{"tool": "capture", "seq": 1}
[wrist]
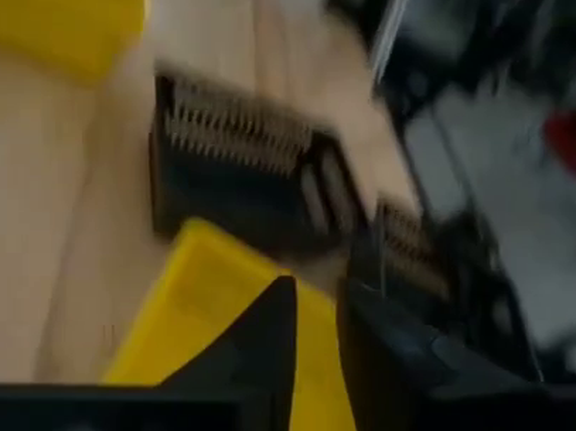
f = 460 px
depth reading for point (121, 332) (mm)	238
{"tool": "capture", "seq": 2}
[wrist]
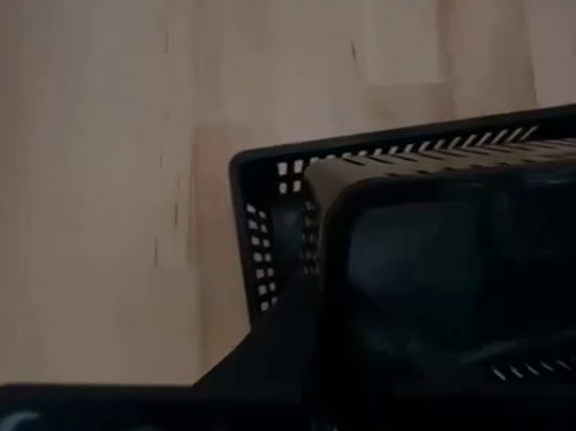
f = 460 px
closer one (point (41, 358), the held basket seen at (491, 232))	held basket seen at (491, 232)
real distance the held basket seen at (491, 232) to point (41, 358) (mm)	214
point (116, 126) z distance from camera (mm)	244
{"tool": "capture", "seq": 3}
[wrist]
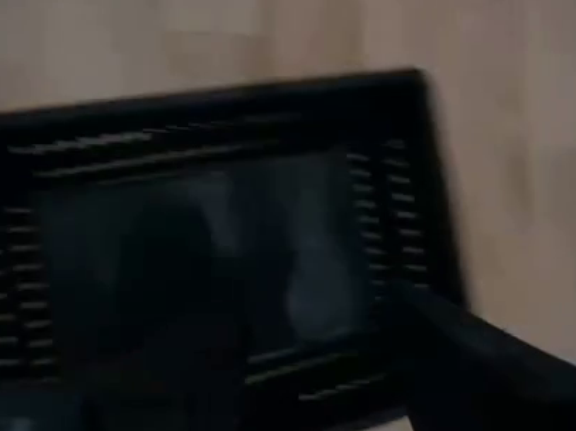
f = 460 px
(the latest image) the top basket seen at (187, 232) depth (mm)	202
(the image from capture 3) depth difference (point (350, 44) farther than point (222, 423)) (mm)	153
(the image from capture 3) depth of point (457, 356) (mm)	73
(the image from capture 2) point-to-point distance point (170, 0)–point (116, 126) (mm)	78
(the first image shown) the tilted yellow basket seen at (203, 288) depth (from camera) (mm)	253
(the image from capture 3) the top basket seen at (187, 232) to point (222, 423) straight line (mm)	131
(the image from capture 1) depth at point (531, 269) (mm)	2548
